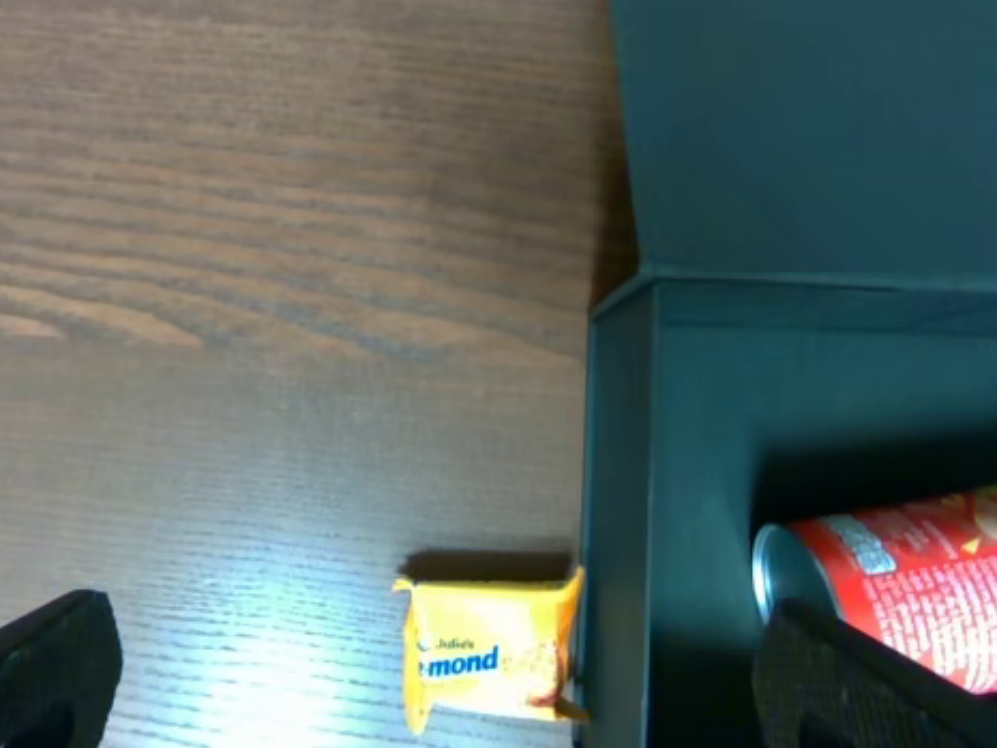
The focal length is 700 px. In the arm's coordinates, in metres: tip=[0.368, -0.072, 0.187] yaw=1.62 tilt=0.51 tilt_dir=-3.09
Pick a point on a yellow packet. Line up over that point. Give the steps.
Yellow packet: pixel (485, 631)
Going straight down, the gripper lands at: (429, 491)
Offset right in the image ~ 0.022 m
Offset up in the image ~ -0.050 m
Image right, in the arm's axes = (cos(yaw), sin(yaw)) = (cos(1.62), sin(1.62)) = (-0.049, 0.999)
Image up, in the arm's axes = (-sin(yaw), cos(yaw)) = (-0.999, -0.049)
Move = offset right * image right + offset up * image up = 0.022 * (-0.049, 0.999) + (-0.050) * (-0.999, -0.049) = (0.049, 0.024) m
Goal = tip + move = (0.368, -0.072) + (0.049, 0.024) = (0.417, -0.048) m
Length of the move = sqrt(0.049**2 + 0.024**2) = 0.055 m
Lined up to begin with (within 0.02 m)? 0.055 >= 0.02, so no
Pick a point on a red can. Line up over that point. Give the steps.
Red can: pixel (968, 575)
Going straight down, the gripper lands at: (429, 491)
Offset right in the image ~ 0.171 m
Offset up in the image ~ -0.018 m
Image right, in the arm's axes = (cos(yaw), sin(yaw)) = (cos(1.62), sin(1.62)) = (-0.049, 0.999)
Image up, in the arm's axes = (-sin(yaw), cos(yaw)) = (-0.999, -0.049)
Move = offset right * image right + offset up * image up = 0.171 * (-0.049, 0.999) + (-0.018) * (-0.999, -0.049) = (0.010, 0.172) m
Goal = tip + move = (0.368, -0.072) + (0.010, 0.172) = (0.378, 0.100) m
Length of the move = sqrt(0.010**2 + 0.172**2) = 0.172 m
Lined up to begin with (within 0.02 m)? 0.172 >= 0.02, so no
